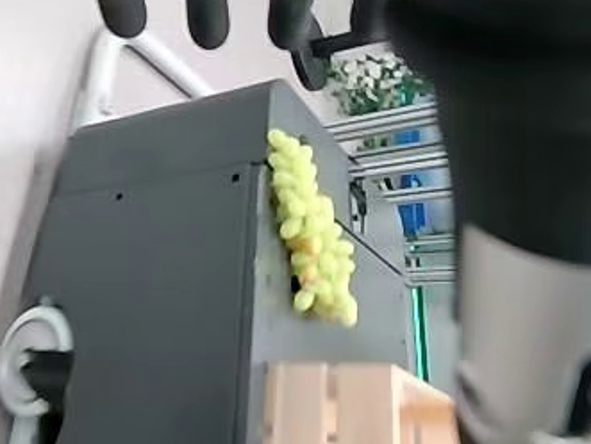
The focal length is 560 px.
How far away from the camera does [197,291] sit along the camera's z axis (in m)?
0.62

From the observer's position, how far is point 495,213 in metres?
0.07

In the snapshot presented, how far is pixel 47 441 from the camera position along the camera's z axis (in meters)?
0.67

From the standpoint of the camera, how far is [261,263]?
0.61m

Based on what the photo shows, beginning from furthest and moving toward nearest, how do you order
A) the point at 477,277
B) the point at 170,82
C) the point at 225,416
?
the point at 170,82 → the point at 225,416 → the point at 477,277

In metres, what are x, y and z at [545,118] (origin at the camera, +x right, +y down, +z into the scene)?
(0.028, -0.012, 0.064)

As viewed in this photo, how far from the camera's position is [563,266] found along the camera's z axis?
0.07 meters

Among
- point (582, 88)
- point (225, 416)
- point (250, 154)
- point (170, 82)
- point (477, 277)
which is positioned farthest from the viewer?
point (170, 82)

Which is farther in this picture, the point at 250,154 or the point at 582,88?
the point at 250,154

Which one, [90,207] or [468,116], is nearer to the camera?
[468,116]

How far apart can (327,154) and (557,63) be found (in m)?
0.77

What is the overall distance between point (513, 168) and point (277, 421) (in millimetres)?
536

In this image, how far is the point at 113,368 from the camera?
0.63 meters

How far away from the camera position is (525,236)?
2.88 inches

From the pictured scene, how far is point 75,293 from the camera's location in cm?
71.1

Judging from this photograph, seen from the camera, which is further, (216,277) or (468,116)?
(216,277)

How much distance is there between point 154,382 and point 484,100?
58.6cm

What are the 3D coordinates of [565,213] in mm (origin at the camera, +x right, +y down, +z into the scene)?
(32, -1, 69)

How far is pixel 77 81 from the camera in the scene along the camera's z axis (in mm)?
897

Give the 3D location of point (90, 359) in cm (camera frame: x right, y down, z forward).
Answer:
(-24.3, 16.3, 65.4)

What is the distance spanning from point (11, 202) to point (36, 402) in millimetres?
275

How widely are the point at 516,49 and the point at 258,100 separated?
0.66 m

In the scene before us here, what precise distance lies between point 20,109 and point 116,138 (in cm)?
14.3
